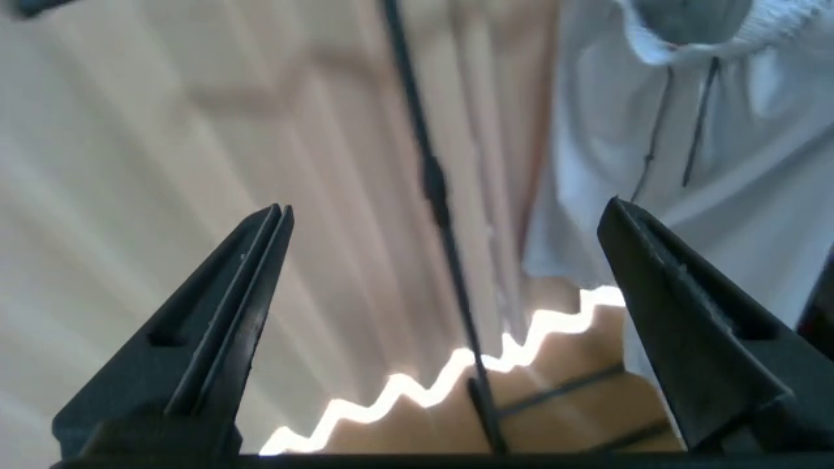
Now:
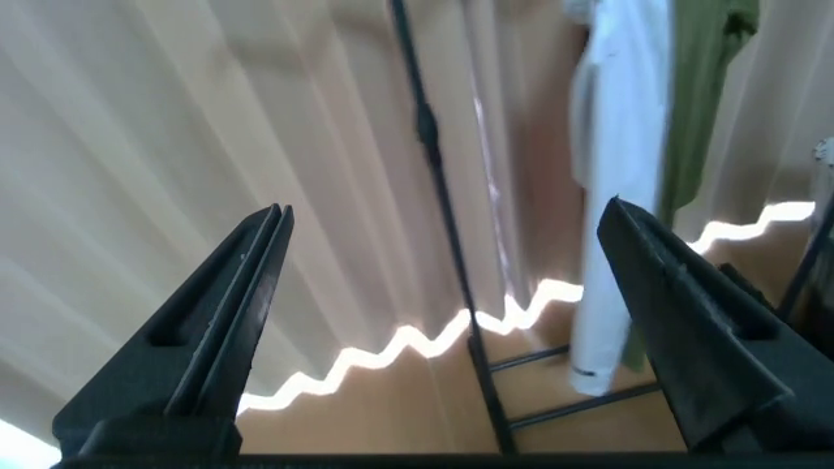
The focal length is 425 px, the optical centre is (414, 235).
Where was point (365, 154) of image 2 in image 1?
[351, 202]
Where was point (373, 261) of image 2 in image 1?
[362, 312]
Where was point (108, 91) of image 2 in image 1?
[38, 152]
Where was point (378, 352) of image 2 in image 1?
[369, 404]
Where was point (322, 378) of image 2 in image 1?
[308, 434]
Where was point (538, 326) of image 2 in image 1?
[539, 361]
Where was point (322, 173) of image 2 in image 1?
[303, 226]
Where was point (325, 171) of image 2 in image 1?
[306, 223]
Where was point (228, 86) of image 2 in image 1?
[189, 138]
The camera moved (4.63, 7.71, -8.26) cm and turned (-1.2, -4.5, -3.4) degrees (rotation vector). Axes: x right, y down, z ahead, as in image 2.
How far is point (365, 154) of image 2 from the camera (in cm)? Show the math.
Match in image 1: (351, 202)
Lens distortion: small
With the camera's turn undone = (351, 202) rotated by (1.2, 4.5, 3.4) degrees = (387, 191)
Parallax in y = 191 - 154 = 37 px
Pixels from centre = 191 - 235 = -44 px
Depth = (focal length * move down - pixels from centre * move ahead) / parallax = (425 * 7.71 - (-44) * (-8.26)) / 37 = (3276.75 - 363.44) / 37 = 2913.31 / 37 = 78.7 cm
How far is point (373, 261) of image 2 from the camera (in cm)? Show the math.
Match in image 1: (362, 312)
Lens distortion: small
With the camera's turn undone = (362, 312) rotated by (1.2, 4.5, 3.4) degrees = (392, 300)
Parallax in y = 300 - 261 = 39 px
Pixels from centre = 300 - 235 = 65 px
Depth = (focal length * move down - pixels from centre * move ahead) / parallax = (425 * 7.71 - 65 * (-8.26)) / 39 = (3276.75 - (-536.9)) / 39 = 3813.65 / 39 = 97.8 cm
